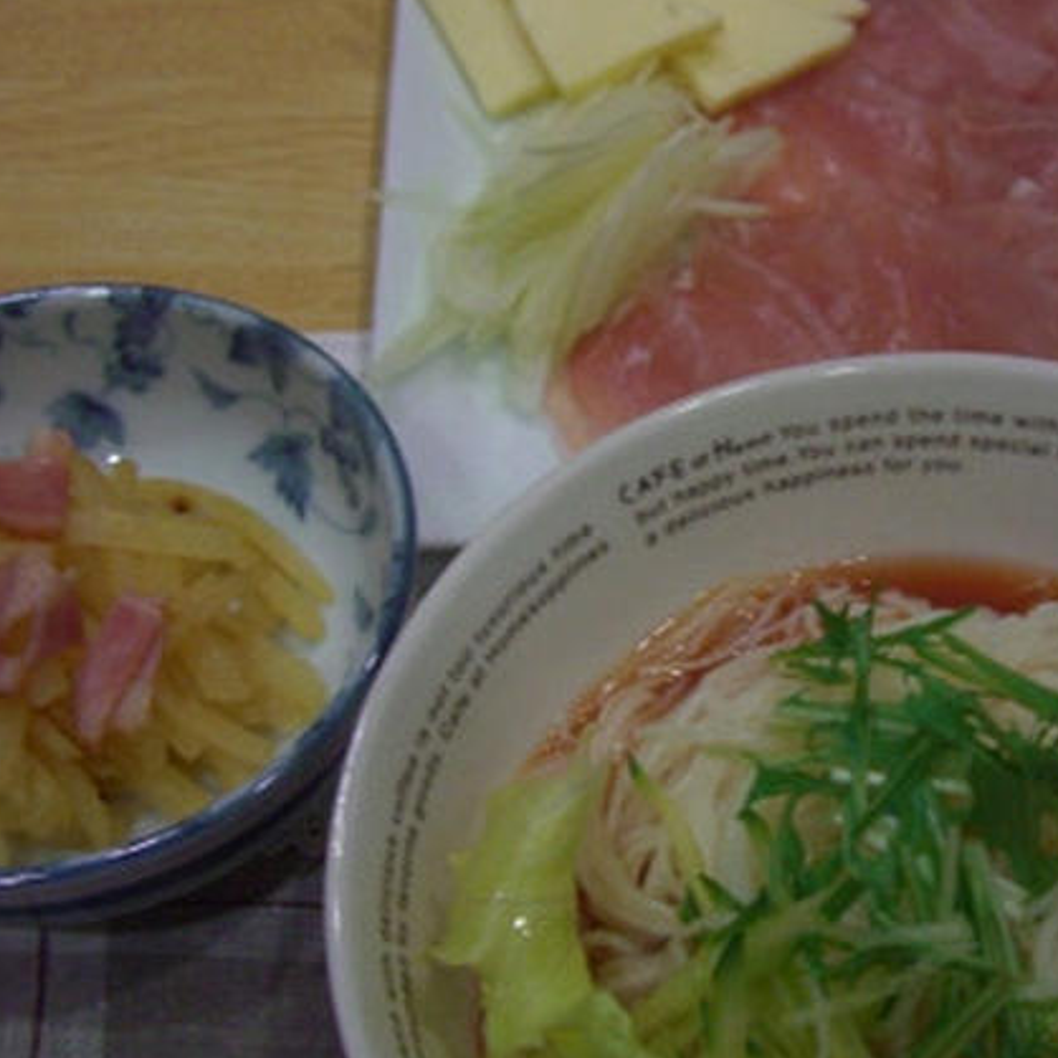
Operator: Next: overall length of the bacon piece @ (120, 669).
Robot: 2.3 cm
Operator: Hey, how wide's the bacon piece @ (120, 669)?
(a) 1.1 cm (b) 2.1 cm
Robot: (a)
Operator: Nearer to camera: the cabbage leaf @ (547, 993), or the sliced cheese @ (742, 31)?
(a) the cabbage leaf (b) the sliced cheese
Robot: (a)
